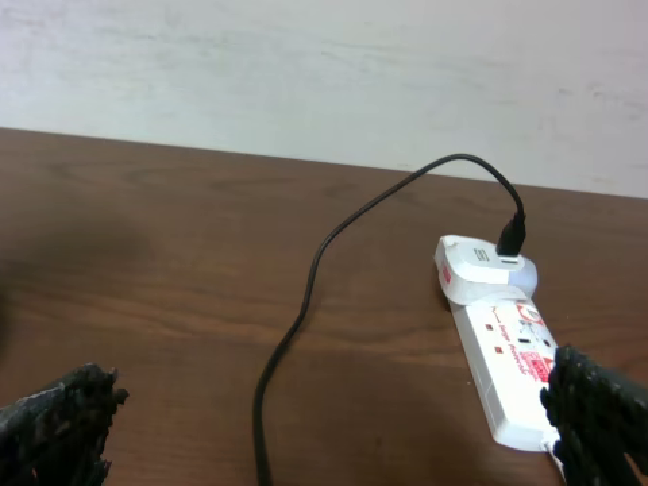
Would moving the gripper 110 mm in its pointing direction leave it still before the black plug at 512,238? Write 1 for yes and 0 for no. 1
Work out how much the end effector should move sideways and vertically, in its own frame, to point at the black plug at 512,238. The gripper should go 6.5 in right and 3.2 in down.
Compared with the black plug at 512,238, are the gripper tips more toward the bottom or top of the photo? The gripper tips are nearer the bottom of the photo than the black plug at 512,238.
